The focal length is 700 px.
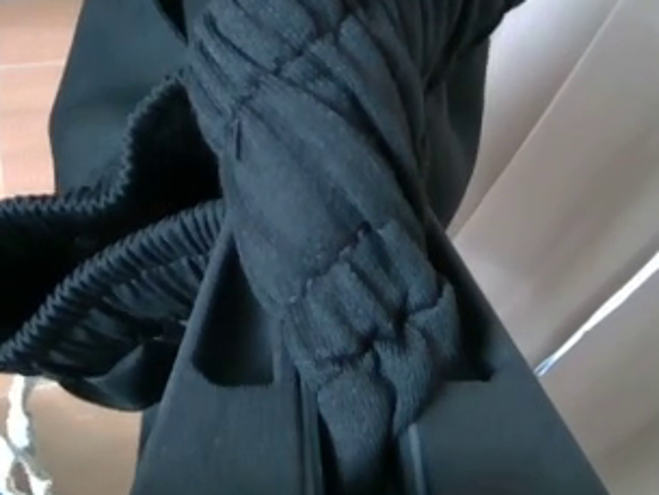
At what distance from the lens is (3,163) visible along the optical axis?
1437 mm

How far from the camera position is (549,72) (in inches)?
39.89

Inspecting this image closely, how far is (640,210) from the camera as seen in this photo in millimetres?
926

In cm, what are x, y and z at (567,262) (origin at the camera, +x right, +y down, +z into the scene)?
(35.8, 2.1, 109.7)

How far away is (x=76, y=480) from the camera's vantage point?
1141 millimetres

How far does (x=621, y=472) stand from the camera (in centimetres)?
105.9

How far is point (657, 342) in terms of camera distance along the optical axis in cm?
93.7

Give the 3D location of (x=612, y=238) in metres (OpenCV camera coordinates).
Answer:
(0.383, -0.014, 0.985)

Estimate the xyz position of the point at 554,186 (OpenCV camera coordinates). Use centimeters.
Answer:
(33.4, -9.2, 107.3)

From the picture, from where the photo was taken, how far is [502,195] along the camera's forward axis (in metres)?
1.155

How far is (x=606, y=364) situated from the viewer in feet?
3.339

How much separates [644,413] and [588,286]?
190 mm

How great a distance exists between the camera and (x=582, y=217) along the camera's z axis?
41.63 inches
